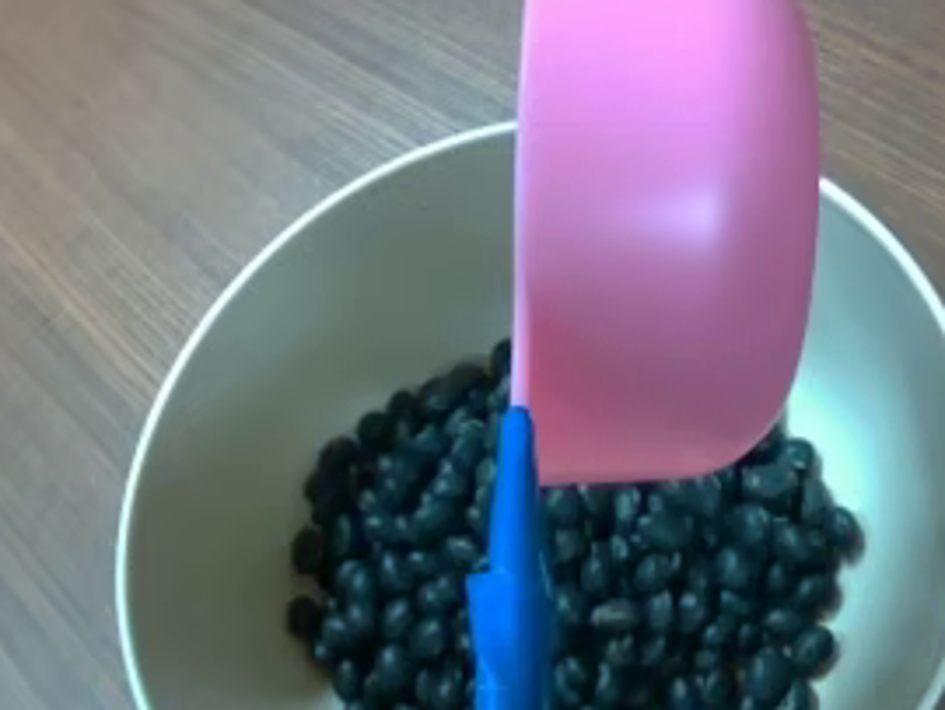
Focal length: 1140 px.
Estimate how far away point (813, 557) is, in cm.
24.9
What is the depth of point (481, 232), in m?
0.264
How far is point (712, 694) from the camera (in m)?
0.247
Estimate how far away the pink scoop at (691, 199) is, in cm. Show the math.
Real size ≈ 3.7 cm
Edge pixels: (519, 199), (817, 199)
Apparent size = 817 - 519 = 298 px
Distance = focal length × real size / apparent size = 1140 × 3.7 / 298 = 14.2 cm
